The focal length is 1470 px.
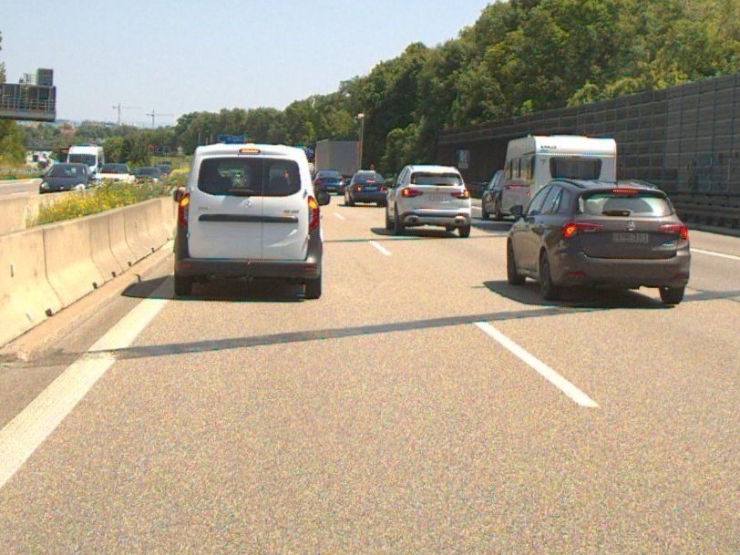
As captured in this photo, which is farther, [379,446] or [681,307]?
[681,307]

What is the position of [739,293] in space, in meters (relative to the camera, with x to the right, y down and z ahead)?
(5.04, 0.20, 20.24)

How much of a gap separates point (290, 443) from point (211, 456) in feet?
2.12

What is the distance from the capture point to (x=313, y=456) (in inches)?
315

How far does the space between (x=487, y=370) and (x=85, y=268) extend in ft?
23.3

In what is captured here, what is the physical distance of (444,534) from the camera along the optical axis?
6.37 meters

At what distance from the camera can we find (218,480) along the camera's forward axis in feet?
24.0

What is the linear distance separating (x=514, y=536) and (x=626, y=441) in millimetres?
2447

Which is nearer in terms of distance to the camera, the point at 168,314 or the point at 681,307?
the point at 168,314

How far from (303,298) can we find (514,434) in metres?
9.30

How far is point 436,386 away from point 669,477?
10.4ft

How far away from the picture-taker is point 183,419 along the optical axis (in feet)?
29.9

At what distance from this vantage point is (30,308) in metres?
13.0

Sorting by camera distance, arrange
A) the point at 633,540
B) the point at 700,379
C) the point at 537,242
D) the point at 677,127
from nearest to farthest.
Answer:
1. the point at 633,540
2. the point at 700,379
3. the point at 537,242
4. the point at 677,127

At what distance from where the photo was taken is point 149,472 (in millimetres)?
7482

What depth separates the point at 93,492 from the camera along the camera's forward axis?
7.03 meters

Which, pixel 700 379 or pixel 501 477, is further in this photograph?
pixel 700 379

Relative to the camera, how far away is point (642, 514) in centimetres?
677

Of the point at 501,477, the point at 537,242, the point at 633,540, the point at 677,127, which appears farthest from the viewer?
the point at 677,127

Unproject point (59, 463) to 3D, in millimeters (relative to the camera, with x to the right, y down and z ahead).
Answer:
(-1609, 915, 7687)

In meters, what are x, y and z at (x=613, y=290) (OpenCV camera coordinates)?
(2.96, 0.14, 18.06)

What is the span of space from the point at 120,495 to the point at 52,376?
157 inches

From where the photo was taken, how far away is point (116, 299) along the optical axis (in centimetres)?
1700
